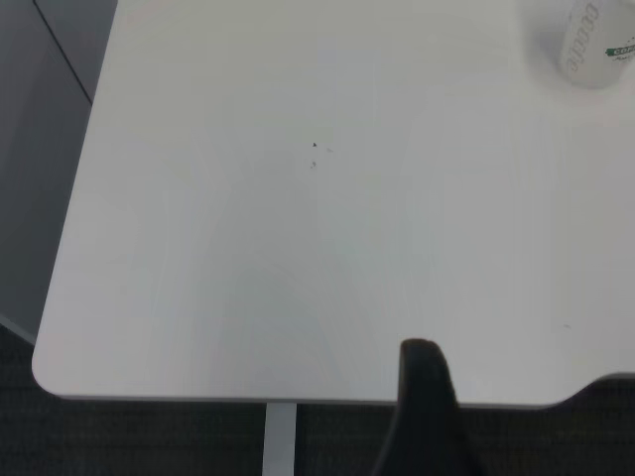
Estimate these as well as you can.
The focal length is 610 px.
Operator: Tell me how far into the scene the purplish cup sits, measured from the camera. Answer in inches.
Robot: no purplish cup in view
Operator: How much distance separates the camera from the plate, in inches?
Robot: no plate visible
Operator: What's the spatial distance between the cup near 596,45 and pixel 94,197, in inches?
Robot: 18.0
